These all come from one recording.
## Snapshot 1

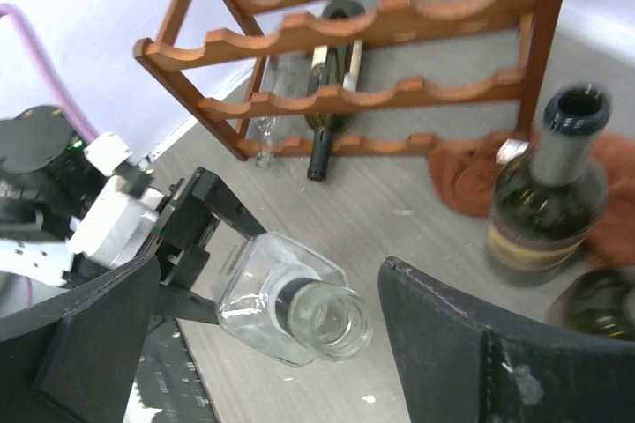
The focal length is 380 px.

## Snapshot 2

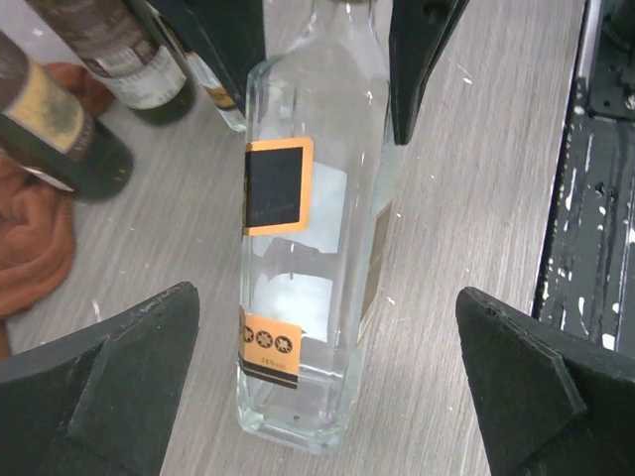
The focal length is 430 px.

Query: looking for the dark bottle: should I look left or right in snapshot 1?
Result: Right
